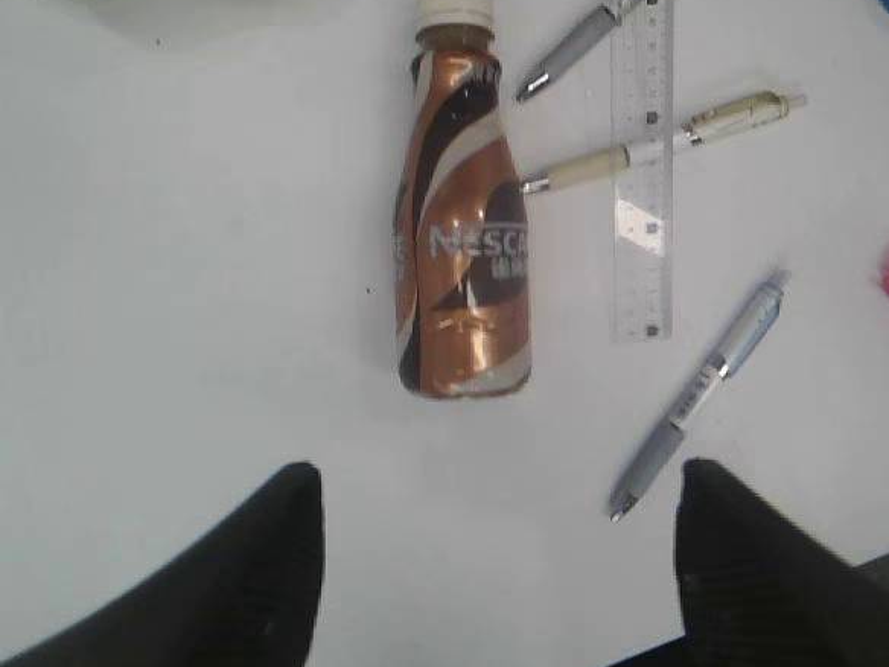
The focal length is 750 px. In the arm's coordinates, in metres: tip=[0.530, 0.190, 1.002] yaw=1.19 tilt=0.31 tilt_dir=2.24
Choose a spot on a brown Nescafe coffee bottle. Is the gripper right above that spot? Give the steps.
Brown Nescafe coffee bottle: at (462, 221)
Spot straight below the gripper: (424, 352)
Offset right in the picture ≈ 0.014 m
Offset up in the picture ≈ 0.052 m
Picture right, in the arm's axes = (cos(yaw), sin(yaw)) = (cos(1.19), sin(1.19)) = (0.372, 0.928)
Picture up, in the arm's axes = (-sin(yaw), cos(yaw)) = (-0.928, 0.372)
Move = offset right × picture right + offset up × picture up = 0.014 × (0.372, 0.928) + 0.052 × (-0.928, 0.372) = (-0.043, 0.032) m
Goal = tip + move = (0.530, 0.190) + (-0.043, 0.032) = (0.487, 0.222) m
Length of the move = √((-0.043)² + 0.032²) = 0.054 m
Lined up (within 0.02 m)? 0.054 ≥ 0.02, so no
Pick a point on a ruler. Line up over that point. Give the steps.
Ruler: at (644, 37)
Spot straight below the gripper: (424, 352)
Offset right in the picture ≈ 0.104 m
Offset up in the picture ≈ 0.138 m
Picture right, in the arm's axes = (cos(yaw), sin(yaw)) = (cos(1.19), sin(1.19)) = (0.372, 0.928)
Picture up, in the arm's axes = (-sin(yaw), cos(yaw)) = (-0.928, 0.372)
Move = offset right × picture right + offset up × picture up = 0.104 × (0.372, 0.928) + 0.138 × (-0.928, 0.372) = (-0.089, 0.148) m
Goal = tip + move = (0.530, 0.190) + (-0.089, 0.148) = (0.441, 0.338) m
Length of the move = √((-0.089)² + 0.148²) = 0.173 m
Lined up before moving (within 0.02 m)? 0.173 ≥ 0.02, so no
